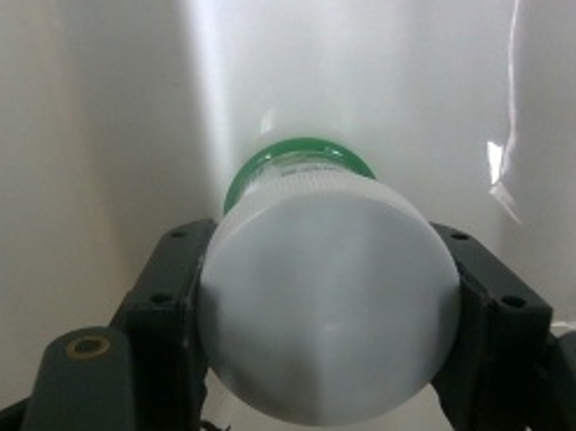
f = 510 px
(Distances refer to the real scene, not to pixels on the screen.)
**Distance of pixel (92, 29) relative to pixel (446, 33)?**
0.083 meters

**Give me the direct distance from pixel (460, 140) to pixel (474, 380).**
0.074 meters

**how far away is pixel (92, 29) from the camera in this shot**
0.119 meters

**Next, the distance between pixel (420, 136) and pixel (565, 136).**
0.037 meters

